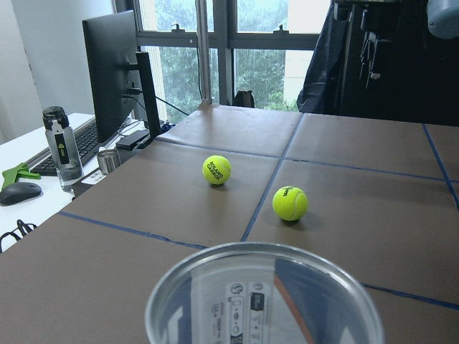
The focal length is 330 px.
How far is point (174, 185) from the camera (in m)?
0.894
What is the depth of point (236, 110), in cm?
145.1
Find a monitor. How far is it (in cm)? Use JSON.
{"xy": [120, 69], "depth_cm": 107.5}
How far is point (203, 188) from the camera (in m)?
0.865
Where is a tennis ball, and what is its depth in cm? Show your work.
Position in the image: (290, 202)
Edges: (272, 203), (308, 203)
Apparent size = 308 - 272 = 36 px
True size ≈ 7.2 cm
Distance from the camera = focal length × true size / apparent size = 330 × 7.2 / 36 = 66.0 cm
